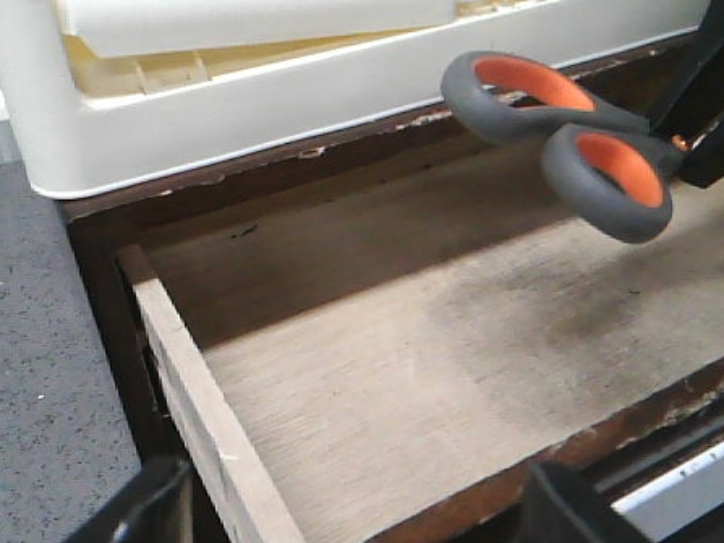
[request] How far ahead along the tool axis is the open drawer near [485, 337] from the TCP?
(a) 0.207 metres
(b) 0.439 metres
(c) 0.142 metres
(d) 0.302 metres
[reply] (a)
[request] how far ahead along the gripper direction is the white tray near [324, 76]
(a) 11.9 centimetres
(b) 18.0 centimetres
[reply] (b)
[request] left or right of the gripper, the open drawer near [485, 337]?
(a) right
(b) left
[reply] (a)
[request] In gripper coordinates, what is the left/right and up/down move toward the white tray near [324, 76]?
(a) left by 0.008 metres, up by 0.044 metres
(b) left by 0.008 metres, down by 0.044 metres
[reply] (a)
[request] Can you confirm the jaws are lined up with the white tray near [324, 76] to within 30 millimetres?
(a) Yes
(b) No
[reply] (b)
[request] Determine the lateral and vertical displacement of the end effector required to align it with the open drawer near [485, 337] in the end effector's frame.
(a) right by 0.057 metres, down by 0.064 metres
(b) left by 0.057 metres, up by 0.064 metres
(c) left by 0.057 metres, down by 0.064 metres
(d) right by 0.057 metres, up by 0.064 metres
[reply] (a)
